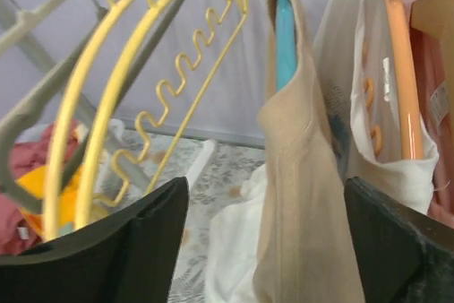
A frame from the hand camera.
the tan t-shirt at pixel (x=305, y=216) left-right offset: right 1.8 centimeters
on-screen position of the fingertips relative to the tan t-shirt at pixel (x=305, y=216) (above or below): above
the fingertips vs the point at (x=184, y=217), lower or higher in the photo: higher
